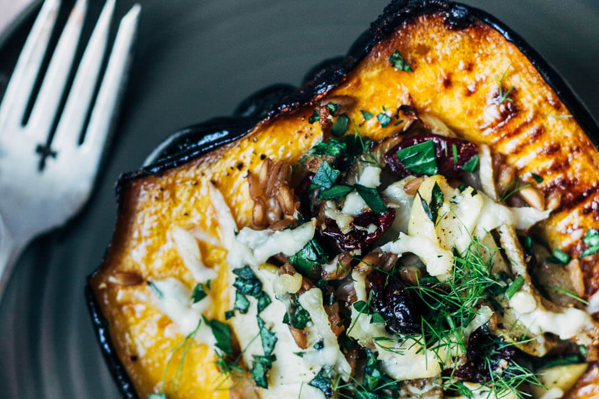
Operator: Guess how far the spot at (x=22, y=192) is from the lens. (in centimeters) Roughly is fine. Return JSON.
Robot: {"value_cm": 30}
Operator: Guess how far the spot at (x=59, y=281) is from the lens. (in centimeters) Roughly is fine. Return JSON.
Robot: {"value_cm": 31}
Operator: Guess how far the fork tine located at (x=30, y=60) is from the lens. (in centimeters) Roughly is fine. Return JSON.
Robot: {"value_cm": 30}
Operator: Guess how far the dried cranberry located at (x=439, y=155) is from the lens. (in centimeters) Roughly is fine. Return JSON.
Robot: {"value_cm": 26}
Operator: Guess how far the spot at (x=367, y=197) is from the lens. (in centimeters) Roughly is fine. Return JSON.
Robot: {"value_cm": 26}
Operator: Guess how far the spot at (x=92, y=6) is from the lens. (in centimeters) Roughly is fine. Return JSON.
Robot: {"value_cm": 30}
